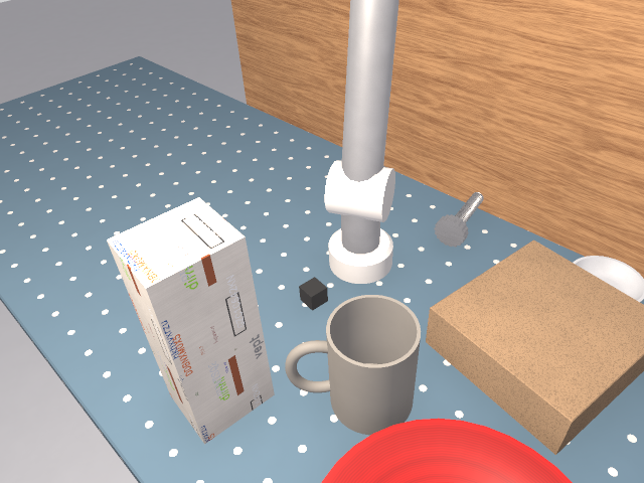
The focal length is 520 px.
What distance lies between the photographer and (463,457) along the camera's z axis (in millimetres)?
422

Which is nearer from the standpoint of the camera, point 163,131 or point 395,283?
point 395,283

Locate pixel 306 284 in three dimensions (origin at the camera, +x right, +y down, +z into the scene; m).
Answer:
(-0.017, 0.046, 0.564)

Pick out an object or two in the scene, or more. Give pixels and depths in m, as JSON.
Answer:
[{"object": "box", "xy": [198, 313], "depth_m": 0.369}, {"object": "mug", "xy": [366, 341], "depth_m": 0.482}, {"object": "cube", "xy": [313, 293], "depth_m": 0.554}, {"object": "bolt", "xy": [456, 225], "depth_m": 0.608}]

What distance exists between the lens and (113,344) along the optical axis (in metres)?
0.54

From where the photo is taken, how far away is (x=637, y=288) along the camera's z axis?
0.55 metres

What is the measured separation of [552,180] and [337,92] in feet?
1.67

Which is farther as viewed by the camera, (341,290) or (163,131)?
(163,131)

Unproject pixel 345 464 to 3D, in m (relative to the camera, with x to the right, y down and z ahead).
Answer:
(0.019, 0.177, 0.416)

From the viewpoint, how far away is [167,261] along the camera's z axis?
34.5 centimetres

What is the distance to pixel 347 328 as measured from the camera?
0.46 metres

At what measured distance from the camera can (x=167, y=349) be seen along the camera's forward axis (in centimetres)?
37.3

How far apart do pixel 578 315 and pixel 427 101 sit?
63.1 cm

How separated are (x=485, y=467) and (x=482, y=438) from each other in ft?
0.07

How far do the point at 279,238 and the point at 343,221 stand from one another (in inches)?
4.88

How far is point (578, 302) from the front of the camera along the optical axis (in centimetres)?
48.7

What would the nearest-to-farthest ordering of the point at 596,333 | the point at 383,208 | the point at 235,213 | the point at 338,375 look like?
the point at 338,375, the point at 596,333, the point at 383,208, the point at 235,213

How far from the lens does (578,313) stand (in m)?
0.48
